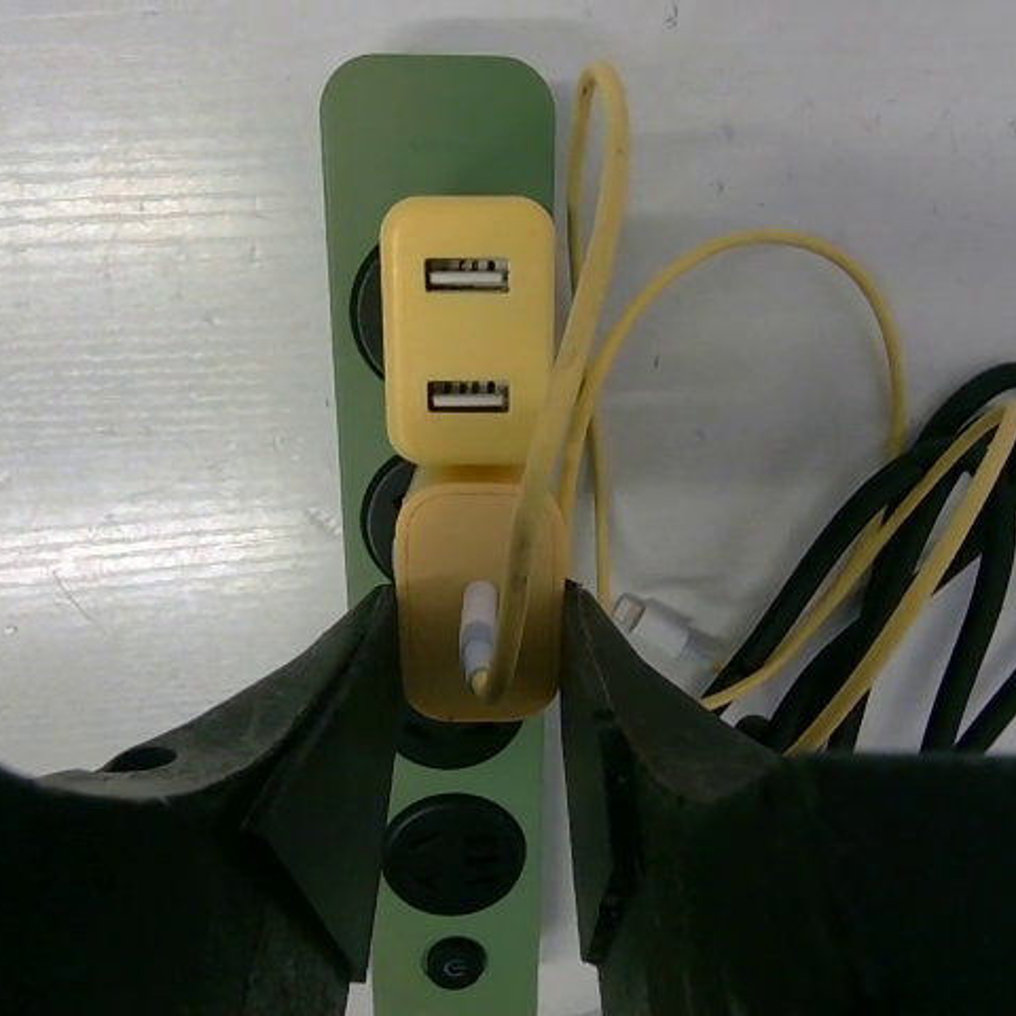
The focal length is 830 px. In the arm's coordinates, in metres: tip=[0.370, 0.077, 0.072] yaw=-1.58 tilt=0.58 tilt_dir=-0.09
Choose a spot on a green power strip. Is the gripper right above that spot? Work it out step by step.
Green power strip: pixel (415, 125)
Spot straight below the gripper: (477, 500)
Offset right in the picture ≈ -0.011 m
Offset up in the picture ≈ 0.083 m
Picture right, in the arm's axes = (cos(yaw), sin(yaw)) = (cos(-1.58), sin(-1.58)) = (-0.009, -1.000)
Picture up, in the arm's axes = (-sin(yaw), cos(yaw)) = (1.000, -0.009)
Move = offset right × picture right + offset up × picture up = -0.011 × (-0.009, -1.000) + 0.083 × (1.000, -0.009) = (0.083, 0.010) m
Goal = tip + move = (0.370, 0.077) + (0.083, 0.010) = (0.453, 0.087) m
Length of the move = √(0.083² + 0.010²) = 0.084 m
Lined up (within 0.02 m)? 0.084 ≥ 0.02, so no
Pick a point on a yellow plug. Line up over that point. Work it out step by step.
Yellow plug: pixel (466, 263)
Spot straight below the gripper: (477, 500)
Offset right in the picture ≈ -0.002 m
Offset up in the picture ≈ 0.059 m
Picture right, in the arm's axes = (cos(yaw), sin(yaw)) = (cos(-1.58), sin(-1.58)) = (-0.009, -1.000)
Picture up, in the arm's axes = (-sin(yaw), cos(yaw)) = (1.000, -0.009)
Move = offset right × picture right + offset up × picture up = -0.002 × (-0.009, -1.000) + 0.059 × (1.000, -0.009) = (0.059, 0.001) m
Goal = tip + move = (0.370, 0.077) + (0.059, 0.001) = (0.429, 0.078) m
Length of the move = √(0.059² + 0.001²) = 0.059 m
Lined up to begin with (within 0.02 m)? 0.059 ≥ 0.02, so no
